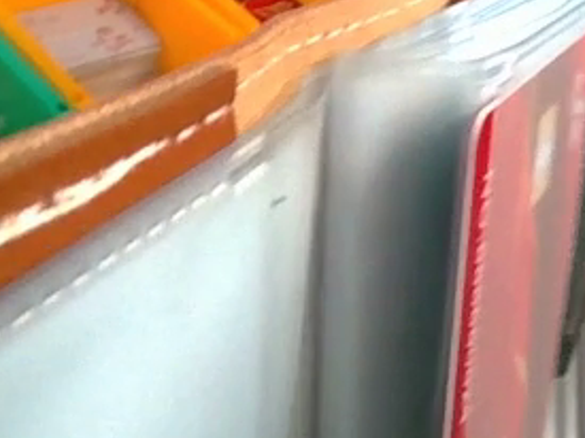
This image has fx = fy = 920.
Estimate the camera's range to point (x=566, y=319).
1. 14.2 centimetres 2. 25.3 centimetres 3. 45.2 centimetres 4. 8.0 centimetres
1
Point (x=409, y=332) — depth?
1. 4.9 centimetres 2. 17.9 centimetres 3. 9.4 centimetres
3
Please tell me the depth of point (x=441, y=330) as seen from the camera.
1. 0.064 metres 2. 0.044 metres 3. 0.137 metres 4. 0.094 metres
4
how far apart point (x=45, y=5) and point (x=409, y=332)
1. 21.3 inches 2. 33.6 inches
1
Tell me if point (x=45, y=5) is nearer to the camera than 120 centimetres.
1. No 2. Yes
2
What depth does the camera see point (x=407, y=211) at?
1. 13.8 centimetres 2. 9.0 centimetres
2
